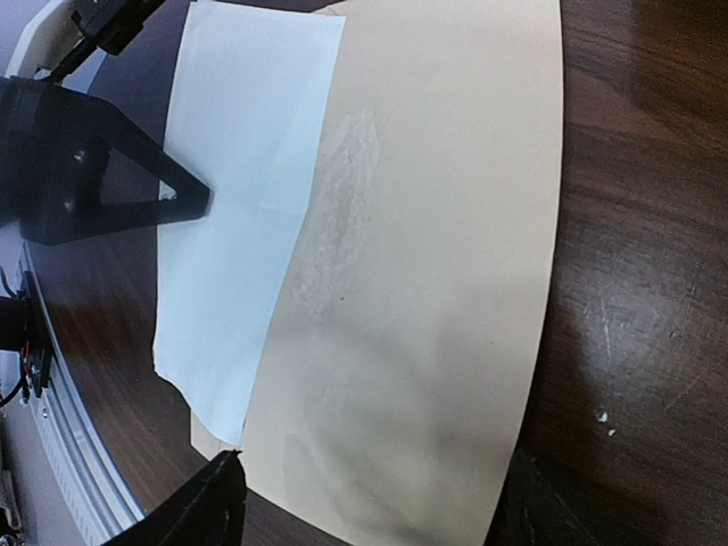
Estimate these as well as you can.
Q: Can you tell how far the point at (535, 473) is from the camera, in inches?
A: That's 3.0 in.
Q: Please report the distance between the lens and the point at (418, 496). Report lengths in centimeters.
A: 10.4 cm, roughly.
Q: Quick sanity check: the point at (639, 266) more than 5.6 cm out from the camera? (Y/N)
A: Y.
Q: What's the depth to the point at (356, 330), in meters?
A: I'd estimate 0.124 m.
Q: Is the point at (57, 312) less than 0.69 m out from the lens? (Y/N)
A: Y.
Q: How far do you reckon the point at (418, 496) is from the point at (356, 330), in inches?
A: Somewhere around 2.2 in.
